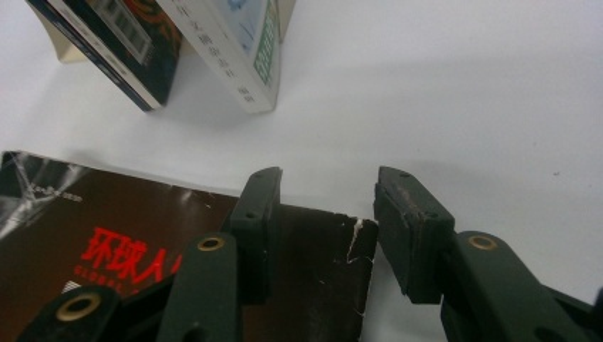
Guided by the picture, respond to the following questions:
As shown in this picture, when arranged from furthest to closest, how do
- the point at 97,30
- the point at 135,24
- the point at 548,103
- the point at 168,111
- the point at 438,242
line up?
the point at 168,111
the point at 135,24
the point at 97,30
the point at 548,103
the point at 438,242

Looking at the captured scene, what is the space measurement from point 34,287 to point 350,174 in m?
0.171

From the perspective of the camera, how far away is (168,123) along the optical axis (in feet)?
0.598

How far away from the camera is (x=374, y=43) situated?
0.157 metres

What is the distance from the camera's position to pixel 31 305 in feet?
0.497

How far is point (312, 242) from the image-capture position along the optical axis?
96mm

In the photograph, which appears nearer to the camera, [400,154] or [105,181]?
[400,154]

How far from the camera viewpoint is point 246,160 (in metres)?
0.153

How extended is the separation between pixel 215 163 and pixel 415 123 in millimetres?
98

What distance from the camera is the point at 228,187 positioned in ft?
0.491

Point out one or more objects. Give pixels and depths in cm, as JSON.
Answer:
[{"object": "cover", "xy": [313, 277], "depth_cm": 9.2}]

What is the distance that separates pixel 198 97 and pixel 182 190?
0.199ft

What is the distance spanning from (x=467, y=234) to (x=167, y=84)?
0.607 ft

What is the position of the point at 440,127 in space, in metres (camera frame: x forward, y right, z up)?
(0.128, 0.057, 0.018)

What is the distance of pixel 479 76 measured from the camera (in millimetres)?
131

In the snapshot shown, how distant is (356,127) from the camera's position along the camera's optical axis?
14.0 cm

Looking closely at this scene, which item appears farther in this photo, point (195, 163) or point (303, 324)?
point (195, 163)

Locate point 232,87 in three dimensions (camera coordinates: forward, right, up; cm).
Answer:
(14.4, -3.2, 3.9)
